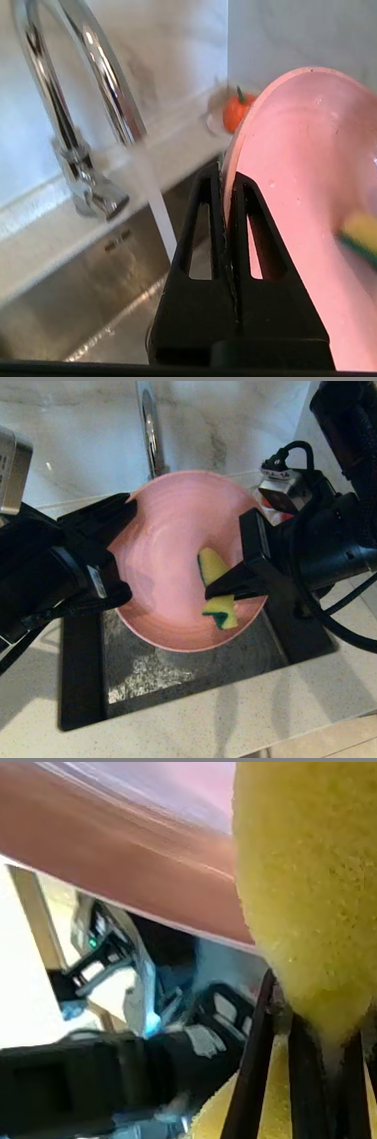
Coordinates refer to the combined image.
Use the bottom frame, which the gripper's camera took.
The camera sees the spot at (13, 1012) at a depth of 1415 mm.
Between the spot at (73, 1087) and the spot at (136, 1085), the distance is 56 mm.
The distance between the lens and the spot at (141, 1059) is 550 mm.
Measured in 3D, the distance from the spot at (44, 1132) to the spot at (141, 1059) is 103 mm.
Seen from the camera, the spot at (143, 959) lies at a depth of 2201 mm.
